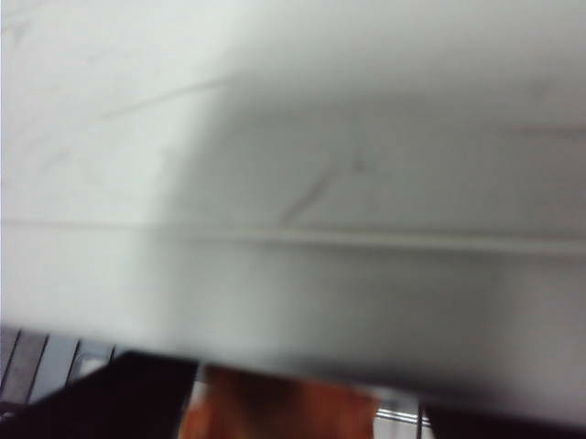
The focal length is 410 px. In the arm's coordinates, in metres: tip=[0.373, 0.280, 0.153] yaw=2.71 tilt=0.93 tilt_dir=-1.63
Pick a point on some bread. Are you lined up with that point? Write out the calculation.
Bread: at (275, 411)
Where the gripper would land if it went straight down: (303, 317)
Error right in the picture ≈ -0.020 m
Error up in the picture ≈ -0.025 m
Picture right, in the arm's axes = (cos(yaw), sin(yaw)) = (cos(2.71), sin(2.71)) = (-0.908, 0.418)
Picture up, in the arm's axes = (-sin(yaw), cos(yaw)) = (-0.418, -0.908)
Move = error right × picture right + error up × picture up = -0.020 × (-0.908, 0.418) + (-0.025) × (-0.418, -0.908) = (0.029, 0.014) m
Target = tip + move = (0.373, 0.280) + (0.029, 0.014) = (0.402, 0.294) m
Length of the move = √(0.029² + 0.014²) = 0.032 m
Lined up (within 0.02 m)? 0.032 ≥ 0.02, so no
